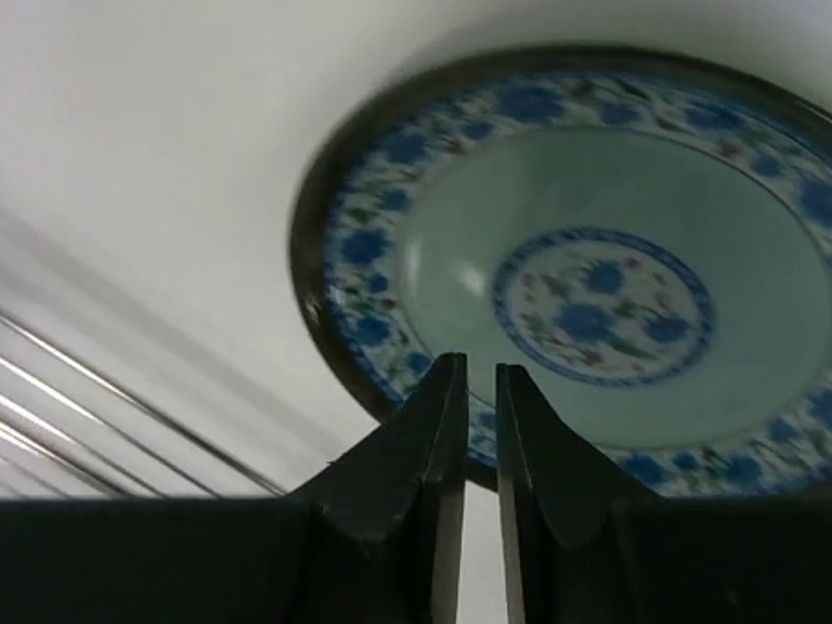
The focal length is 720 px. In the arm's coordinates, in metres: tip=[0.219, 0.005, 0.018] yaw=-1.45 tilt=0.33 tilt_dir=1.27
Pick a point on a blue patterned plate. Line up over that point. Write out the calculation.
Blue patterned plate: at (644, 228)
Spot straight below the gripper: (516, 275)
Offset right in the image ≈ 0.028 m
Offset up in the image ≈ 0.020 m
Image right, in the arm's axes = (cos(yaw), sin(yaw)) = (cos(-1.45), sin(-1.45)) = (0.121, -0.993)
Image up, in the arm's axes = (-sin(yaw), cos(yaw)) = (0.993, 0.121)
Move = offset right × image right + offset up × image up = 0.028 × (0.121, -0.993) + 0.020 × (0.993, 0.121) = (0.023, -0.025) m
Target = tip + move = (0.219, 0.005) + (0.023, -0.025) = (0.242, -0.020) m
Distance to move = √(0.023² + (-0.025)²) = 0.034 m
Already lined up (within 0.02 m)? 0.034 ≥ 0.02, so no
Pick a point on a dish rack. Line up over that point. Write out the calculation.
Dish rack: at (41, 387)
Spot straight below the gripper: (516, 275)
Offset right in the image ≈ -0.198 m
Offset up in the image ≈ -0.113 m
Image right, in the arm's axes = (cos(yaw), sin(yaw)) = (cos(-1.45), sin(-1.45)) = (0.121, -0.993)
Image up, in the arm's axes = (-sin(yaw), cos(yaw)) = (0.993, 0.121)
Move = offset right × image right + offset up × image up = -0.198 × (0.121, -0.993) + (-0.113) × (0.993, 0.121) = (-0.136, 0.183) m
Target = tip + move = (0.219, 0.005) + (-0.136, 0.183) = (0.083, 0.188) m
Distance to move = √((-0.136)² + 0.183²) = 0.228 m
Already lined up (within 0.02 m)? 0.228 ≥ 0.02, so no
